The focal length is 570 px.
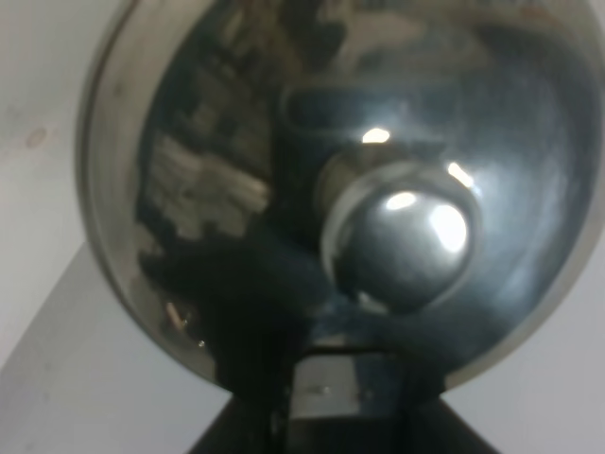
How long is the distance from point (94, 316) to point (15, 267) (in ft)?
0.32

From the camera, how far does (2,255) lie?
28.6 centimetres

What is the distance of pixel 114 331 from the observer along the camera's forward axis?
0.40 meters

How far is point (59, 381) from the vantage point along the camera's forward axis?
40.4 cm

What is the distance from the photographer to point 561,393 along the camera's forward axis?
39.7 centimetres

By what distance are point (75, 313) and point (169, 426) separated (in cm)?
10.2

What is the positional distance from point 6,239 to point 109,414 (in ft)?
0.58

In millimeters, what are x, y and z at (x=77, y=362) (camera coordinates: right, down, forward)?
(-156, 93, 400)

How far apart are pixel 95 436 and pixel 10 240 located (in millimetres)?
187

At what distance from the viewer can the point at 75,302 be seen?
39.4 centimetres

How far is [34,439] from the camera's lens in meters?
0.41

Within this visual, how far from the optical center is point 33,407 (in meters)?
0.41

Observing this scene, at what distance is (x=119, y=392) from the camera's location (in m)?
0.40

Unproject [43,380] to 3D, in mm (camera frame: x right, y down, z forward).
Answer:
(-182, 106, 406)

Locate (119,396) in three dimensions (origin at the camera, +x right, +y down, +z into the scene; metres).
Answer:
(-0.128, 0.117, 0.402)

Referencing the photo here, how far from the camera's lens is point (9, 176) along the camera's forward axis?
0.807 ft

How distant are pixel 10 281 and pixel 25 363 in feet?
0.39
